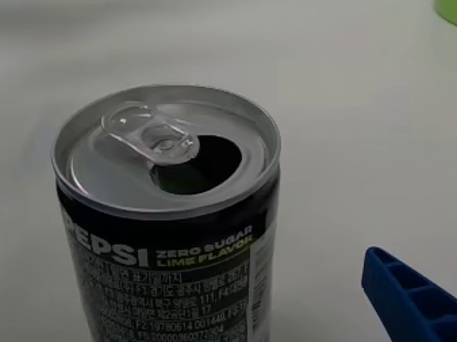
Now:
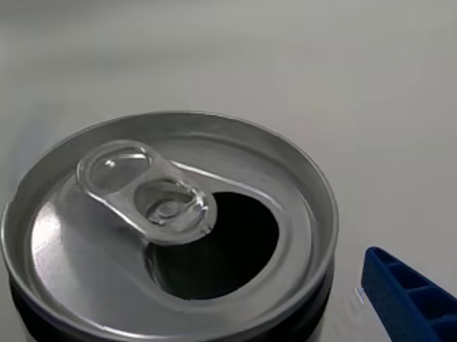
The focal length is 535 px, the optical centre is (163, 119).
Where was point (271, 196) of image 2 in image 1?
[237, 137]
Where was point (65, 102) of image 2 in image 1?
[73, 103]
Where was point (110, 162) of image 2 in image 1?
[123, 120]
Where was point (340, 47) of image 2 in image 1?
[318, 52]
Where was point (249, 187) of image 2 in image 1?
[222, 132]
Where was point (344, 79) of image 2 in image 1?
[321, 78]
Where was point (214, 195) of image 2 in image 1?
[197, 136]
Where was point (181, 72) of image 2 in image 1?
[176, 75]
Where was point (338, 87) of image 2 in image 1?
[316, 85]
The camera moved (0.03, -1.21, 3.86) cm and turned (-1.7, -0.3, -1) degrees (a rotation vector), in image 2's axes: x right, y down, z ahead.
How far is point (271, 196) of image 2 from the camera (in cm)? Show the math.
Match in image 1: (237, 137)
Lens distortion: small
Corrected for the turn = (237, 137) rotated by (1.7, 0.3, 1) degrees = (240, 122)
Disparity in y = 122 - 196 = -74 px
Pixels from centre = 122 - 119 = 3 px
Depth = (focal length × move down - pixels from centre × move ahead) / disparity = (535 × (-1.21) - 3 × 3.86) / (-74) = (-647.35 - 11.58) / (-74) = -658.93 / (-74) = 8.9 cm
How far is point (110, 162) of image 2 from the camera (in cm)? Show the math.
Match in image 1: (123, 120)
Lens distortion: small
Corrected for the turn = (123, 120) rotated by (1.7, 0.3, 1) degrees = (126, 103)
Disparity in y = 103 - 162 = -59 px
Pixels from centre = 103 - 119 = -16 px
Depth = (focal length × move down - pixels from centre × move ahead) / disparity = (535 × (-1.21) - (-16) × 3.86) / (-59) = (-647.35 - (-61.76)) / (-59) = -585.59 / (-59) = 9.9 cm
